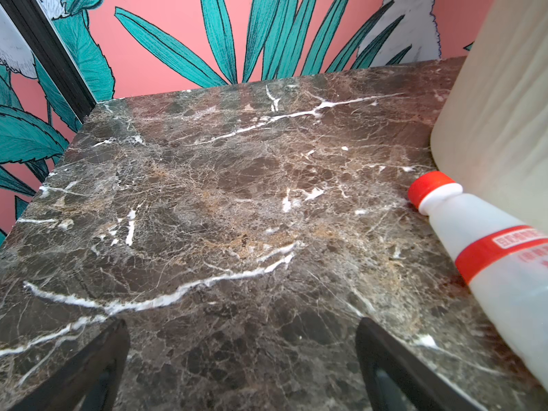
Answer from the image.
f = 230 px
**If the red-capped white bottle at column 502, row 284 were knocked straight sideways toward the closer of the photo's left and right edges, which edge would it head for, left or right?**
right

**If the red-capped white bottle at column 502, row 284 slid straight toward the gripper, which way would it move across this image, left or right?**
left

